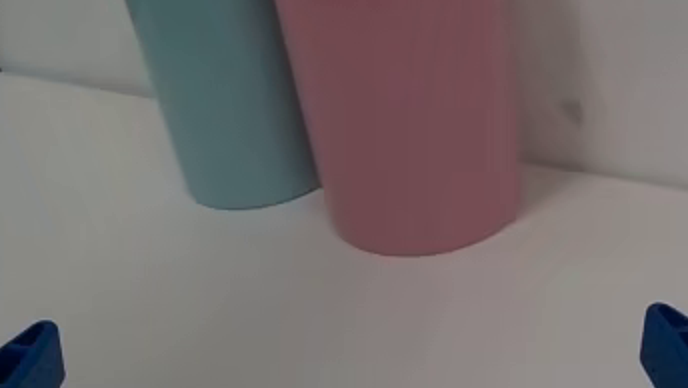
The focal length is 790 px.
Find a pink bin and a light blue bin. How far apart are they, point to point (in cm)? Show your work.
Pink bin: at (397, 39), depth ~ 47.6 cm
Light blue bin: at (201, 9), depth ~ 56.9 cm
Gap in the image plane ~ 13.9 cm
Depth gap = 56.9 - 47.6 = 9.3 cm
Distance = sqrt(gap in the image plane**2 + depth gap**2) = sqrt(13.9**2 + 9.3**2) = 16.7 cm
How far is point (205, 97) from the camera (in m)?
0.606
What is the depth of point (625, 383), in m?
0.405
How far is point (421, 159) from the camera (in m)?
0.516
